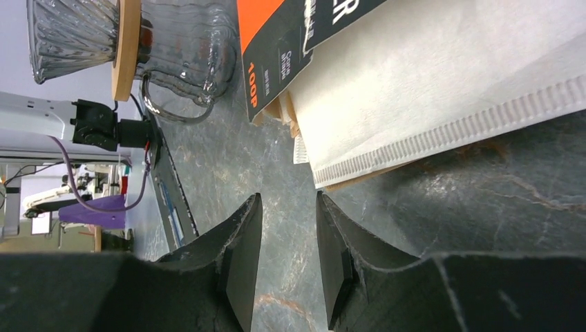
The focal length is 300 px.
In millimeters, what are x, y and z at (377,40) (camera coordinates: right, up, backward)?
(32, 47, -110)

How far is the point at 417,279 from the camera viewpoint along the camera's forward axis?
1.53 inches

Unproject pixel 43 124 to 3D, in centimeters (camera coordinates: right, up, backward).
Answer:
(-45.0, 7.8, -53.7)

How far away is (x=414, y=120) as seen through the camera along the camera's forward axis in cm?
10.8

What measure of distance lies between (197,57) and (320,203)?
22.2cm

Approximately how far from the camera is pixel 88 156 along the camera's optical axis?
90.6 centimetres

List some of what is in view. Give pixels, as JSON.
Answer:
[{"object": "glass server", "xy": [183, 52]}]

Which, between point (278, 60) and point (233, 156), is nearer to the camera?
point (278, 60)

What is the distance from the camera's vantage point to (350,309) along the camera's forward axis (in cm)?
6.6

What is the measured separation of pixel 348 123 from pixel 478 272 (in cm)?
10.1

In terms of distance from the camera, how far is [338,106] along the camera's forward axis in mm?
130

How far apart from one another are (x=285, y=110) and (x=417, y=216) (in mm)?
86

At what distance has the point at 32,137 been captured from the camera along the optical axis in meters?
0.818

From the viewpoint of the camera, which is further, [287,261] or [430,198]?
[287,261]

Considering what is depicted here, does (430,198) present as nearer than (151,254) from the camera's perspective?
Yes

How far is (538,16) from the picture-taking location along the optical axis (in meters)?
0.080

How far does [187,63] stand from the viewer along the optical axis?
0.286 m
